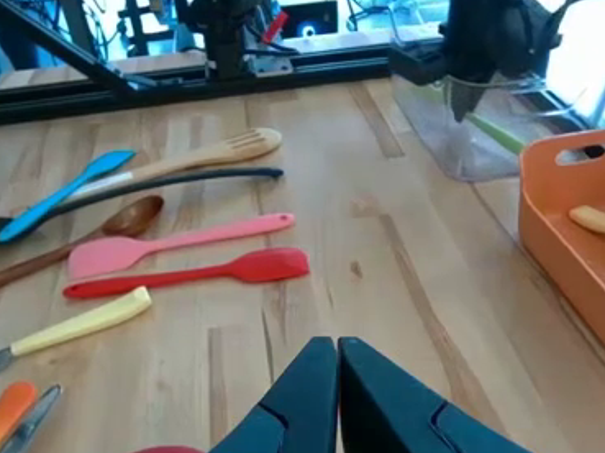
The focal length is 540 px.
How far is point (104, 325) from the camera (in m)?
0.419
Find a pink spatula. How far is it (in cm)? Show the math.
Pixel: (105, 255)
Edge pixels: (67, 265), (282, 213)
Span in the image = sqrt((282 - 67)^2 + (265 - 213)^2) = 221 px
True span ≈ 20.0 cm
Distance = focal length * true span / span in the image = 540 * 20.0 / 221 = 48.9 cm
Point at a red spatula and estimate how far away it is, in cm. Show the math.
Pixel: (272, 263)
Edge pixels: (64, 294), (308, 259)
Span in the image = sqrt((308 - 64)^2 + (294 - 259)^2) = 246 px
True span ≈ 20.7 cm
Distance = focal length * true span / span in the image = 540 * 20.7 / 246 = 45.4 cm
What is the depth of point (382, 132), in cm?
62.5
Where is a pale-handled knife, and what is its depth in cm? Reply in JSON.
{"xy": [130, 304], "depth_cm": 42.6}
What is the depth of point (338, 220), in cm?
50.6
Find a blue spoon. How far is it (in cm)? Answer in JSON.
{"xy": [105, 163], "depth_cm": 59.7}
